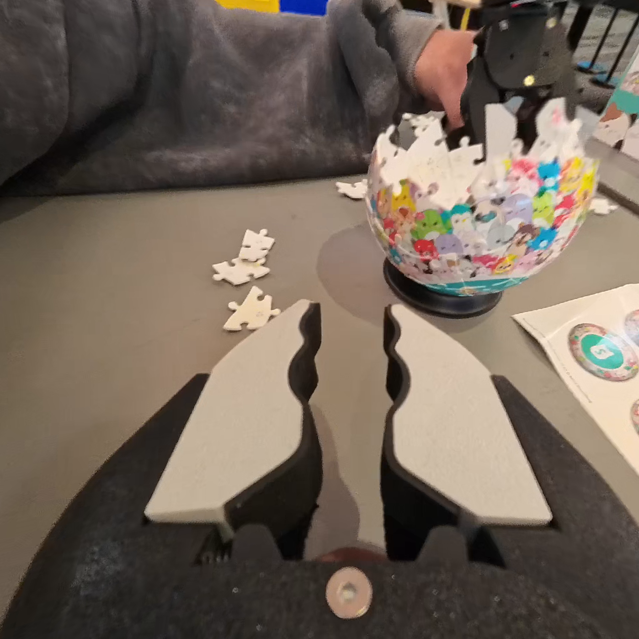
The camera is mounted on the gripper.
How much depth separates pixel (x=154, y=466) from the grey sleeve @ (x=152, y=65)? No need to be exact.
26cm
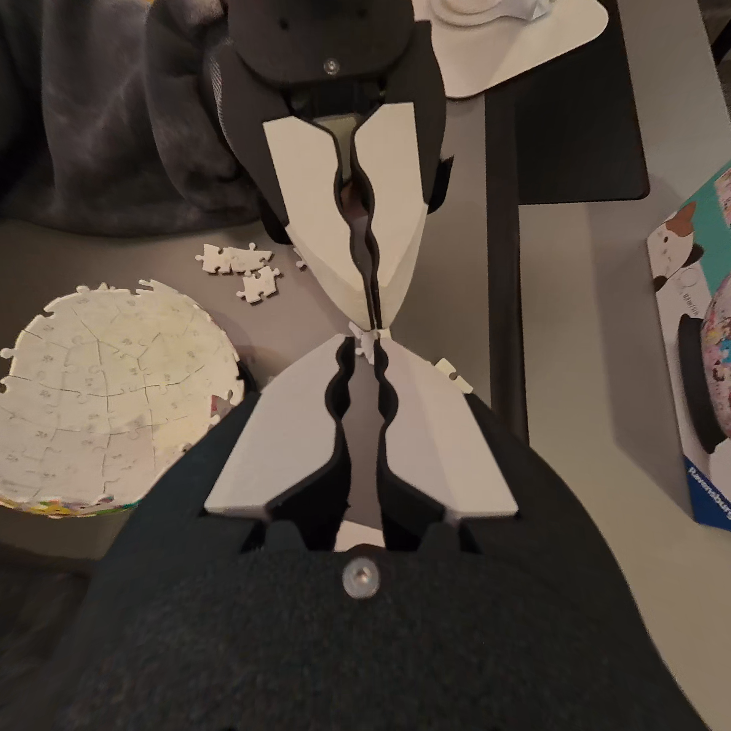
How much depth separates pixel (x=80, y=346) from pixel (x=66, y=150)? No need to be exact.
6cm
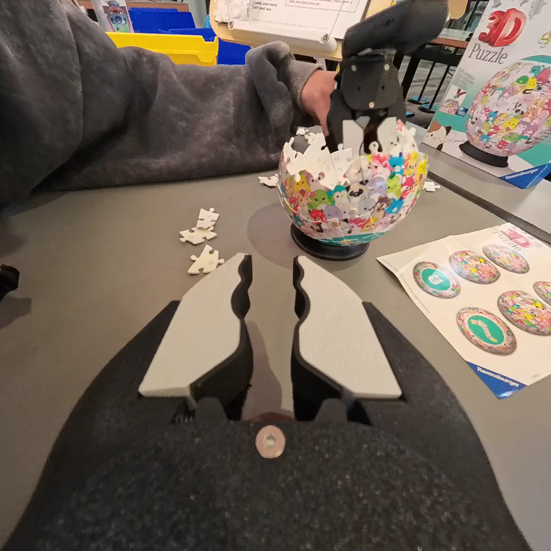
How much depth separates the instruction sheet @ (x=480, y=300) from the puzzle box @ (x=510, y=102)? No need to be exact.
12cm
